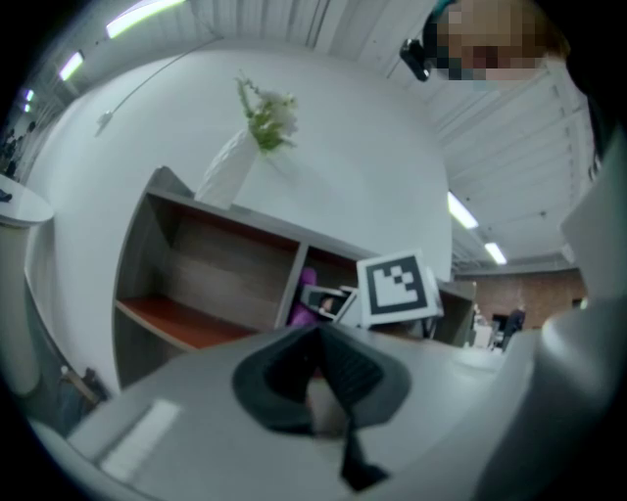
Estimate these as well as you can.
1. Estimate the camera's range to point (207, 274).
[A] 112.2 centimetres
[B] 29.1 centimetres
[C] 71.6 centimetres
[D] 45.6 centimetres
[B] 29.1 centimetres
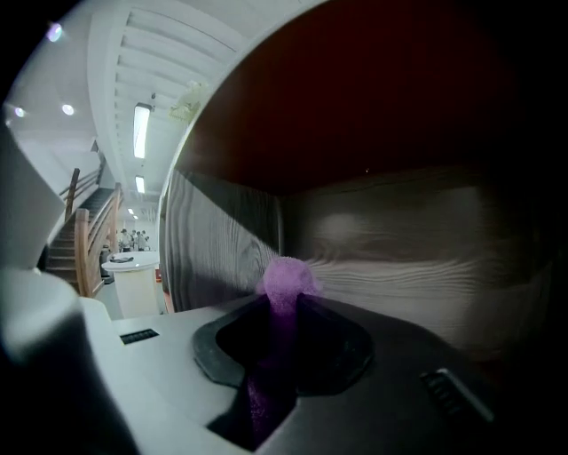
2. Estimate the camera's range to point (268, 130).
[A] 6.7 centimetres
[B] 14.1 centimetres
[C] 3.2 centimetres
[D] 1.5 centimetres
[A] 6.7 centimetres
